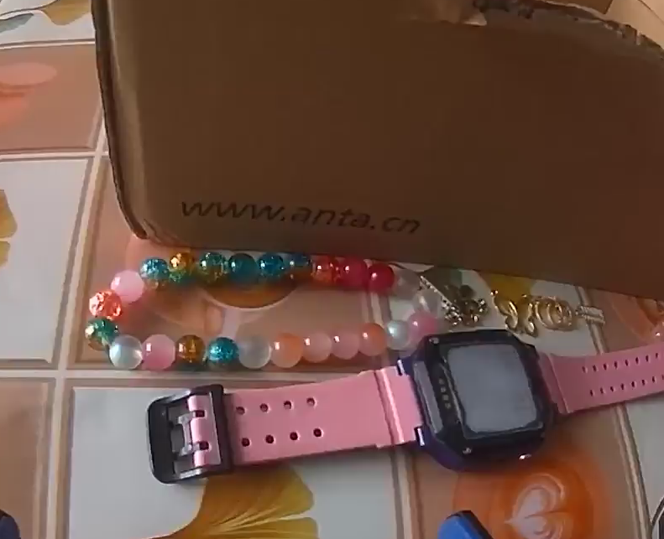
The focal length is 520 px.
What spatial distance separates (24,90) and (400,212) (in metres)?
0.18

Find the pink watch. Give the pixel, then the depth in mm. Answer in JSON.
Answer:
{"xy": [424, 400], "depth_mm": 146}

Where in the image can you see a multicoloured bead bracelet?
(222, 308)

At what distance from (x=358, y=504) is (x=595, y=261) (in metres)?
0.14

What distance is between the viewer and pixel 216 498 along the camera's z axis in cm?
12.3

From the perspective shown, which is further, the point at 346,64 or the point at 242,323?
the point at 242,323

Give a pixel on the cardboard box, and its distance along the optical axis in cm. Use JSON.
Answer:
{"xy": [390, 90], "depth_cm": 13.0}

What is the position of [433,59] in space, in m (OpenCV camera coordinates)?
(0.028, -0.055, 0.124)

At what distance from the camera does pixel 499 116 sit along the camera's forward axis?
0.14 meters

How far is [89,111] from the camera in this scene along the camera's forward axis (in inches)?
7.91

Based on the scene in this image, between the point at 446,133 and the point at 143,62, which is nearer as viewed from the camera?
the point at 143,62

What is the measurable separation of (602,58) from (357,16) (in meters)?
0.07

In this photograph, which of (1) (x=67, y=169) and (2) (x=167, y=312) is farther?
(1) (x=67, y=169)

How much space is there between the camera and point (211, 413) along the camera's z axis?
0.13m

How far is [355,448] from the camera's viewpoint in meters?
0.14

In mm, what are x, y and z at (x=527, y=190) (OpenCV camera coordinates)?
(66, -28, 165)

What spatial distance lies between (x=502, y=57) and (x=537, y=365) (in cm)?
9.8

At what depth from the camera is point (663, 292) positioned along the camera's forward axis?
0.723 ft

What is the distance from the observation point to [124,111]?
0.12 meters

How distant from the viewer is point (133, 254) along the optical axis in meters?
0.16
